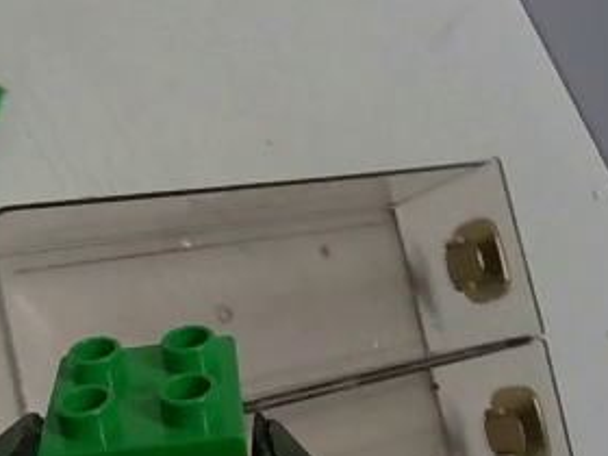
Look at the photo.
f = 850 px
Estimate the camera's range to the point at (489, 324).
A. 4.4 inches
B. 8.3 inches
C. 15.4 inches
C.
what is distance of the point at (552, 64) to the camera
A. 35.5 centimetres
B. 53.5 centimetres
B.
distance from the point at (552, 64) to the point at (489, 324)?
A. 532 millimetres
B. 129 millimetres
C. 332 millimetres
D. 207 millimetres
D.
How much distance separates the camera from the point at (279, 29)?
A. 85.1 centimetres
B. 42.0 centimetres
B.
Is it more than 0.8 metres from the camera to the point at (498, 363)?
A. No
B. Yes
A.
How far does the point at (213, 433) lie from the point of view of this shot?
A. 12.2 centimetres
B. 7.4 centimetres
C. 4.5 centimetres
A.
